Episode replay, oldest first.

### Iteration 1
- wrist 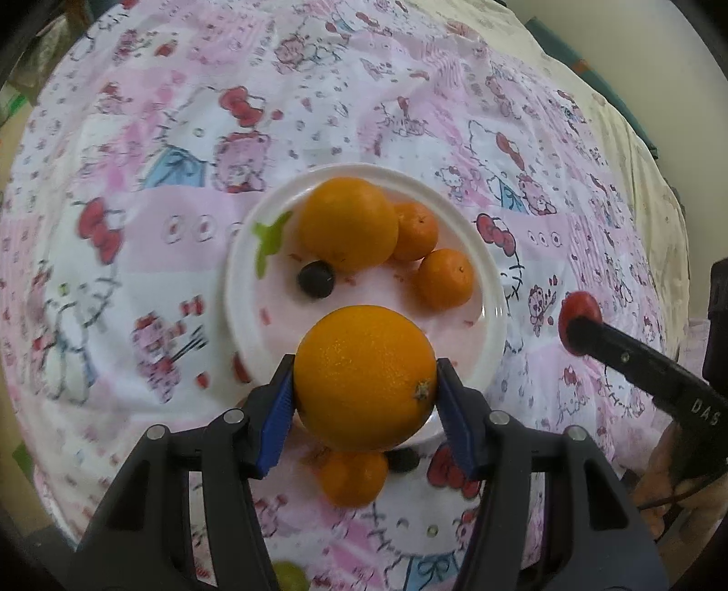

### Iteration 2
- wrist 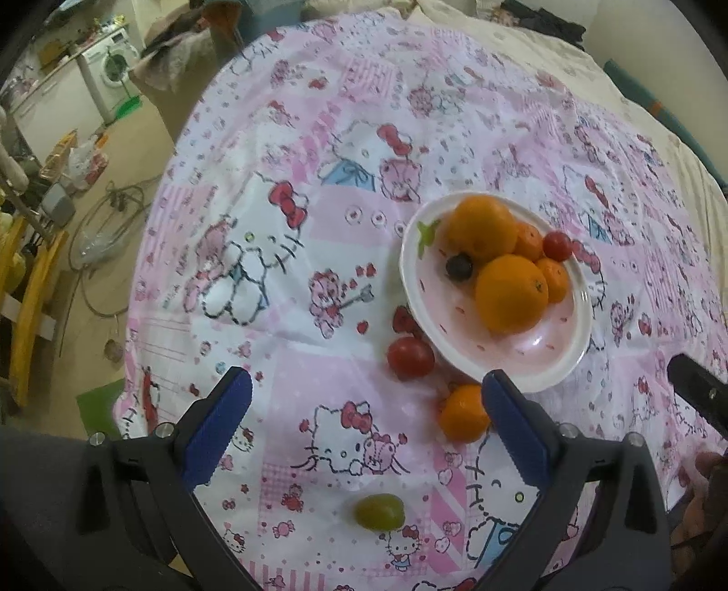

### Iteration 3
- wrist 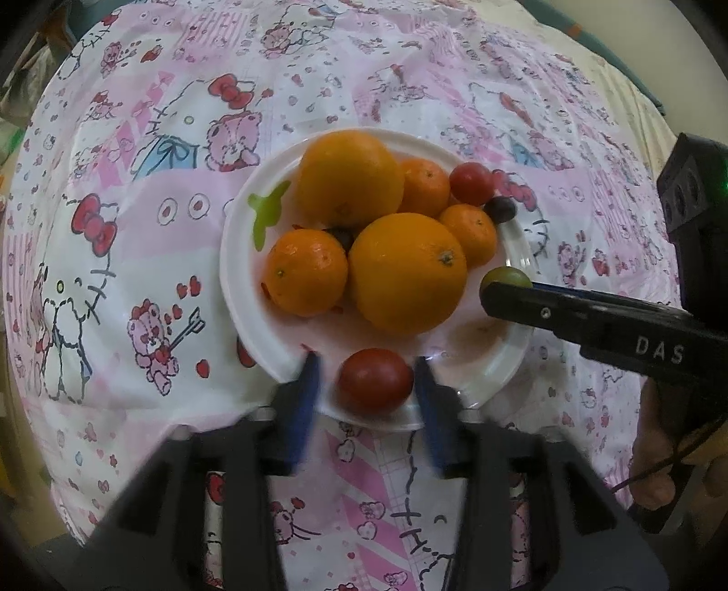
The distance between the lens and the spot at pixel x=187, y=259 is 13.6 centimeters.
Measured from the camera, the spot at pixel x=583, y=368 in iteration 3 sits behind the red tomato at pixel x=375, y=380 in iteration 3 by 7.1 centimeters.
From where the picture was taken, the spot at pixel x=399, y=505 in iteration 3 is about 12.6 centimeters away.
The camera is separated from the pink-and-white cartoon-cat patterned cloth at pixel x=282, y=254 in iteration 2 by 21.3 centimeters.
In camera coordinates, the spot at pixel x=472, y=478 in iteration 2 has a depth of 16.2 centimeters.
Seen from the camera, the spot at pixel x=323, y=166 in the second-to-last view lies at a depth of 25.9 centimeters.
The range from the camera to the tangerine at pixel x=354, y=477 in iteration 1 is 12.6 centimeters.
